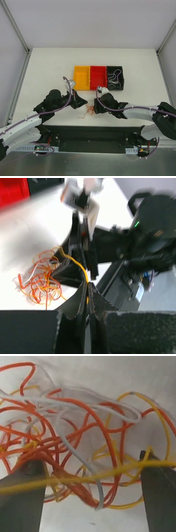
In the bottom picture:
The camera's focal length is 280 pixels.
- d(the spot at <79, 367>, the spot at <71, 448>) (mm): 48
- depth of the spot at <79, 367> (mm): 160
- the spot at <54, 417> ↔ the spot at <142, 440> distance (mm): 52
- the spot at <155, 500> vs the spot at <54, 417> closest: spot at <155, 500>
